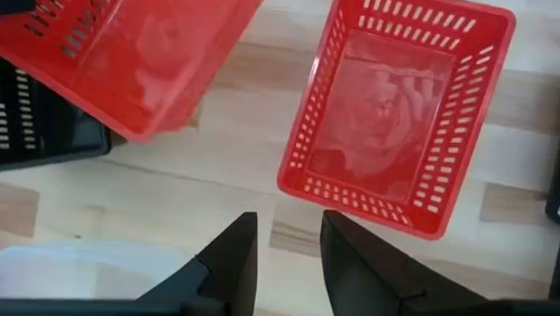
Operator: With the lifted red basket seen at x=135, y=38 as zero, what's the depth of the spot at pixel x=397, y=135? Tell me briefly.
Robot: The spot at pixel x=397, y=135 is 8.1 cm farther back.
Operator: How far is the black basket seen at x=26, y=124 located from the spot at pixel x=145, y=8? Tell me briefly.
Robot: Just about 17.5 cm.
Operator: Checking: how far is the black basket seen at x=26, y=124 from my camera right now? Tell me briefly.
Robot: About 30.0 cm from the camera.
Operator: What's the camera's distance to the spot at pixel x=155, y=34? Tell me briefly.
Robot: 21.2 cm, roughly.
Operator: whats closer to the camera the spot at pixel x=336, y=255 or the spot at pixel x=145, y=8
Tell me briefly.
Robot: The spot at pixel x=336, y=255 sits closer.
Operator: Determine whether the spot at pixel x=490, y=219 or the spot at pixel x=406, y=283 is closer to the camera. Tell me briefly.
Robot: the spot at pixel x=406, y=283
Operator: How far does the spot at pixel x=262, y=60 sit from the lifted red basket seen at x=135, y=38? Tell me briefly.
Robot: 11.8 cm
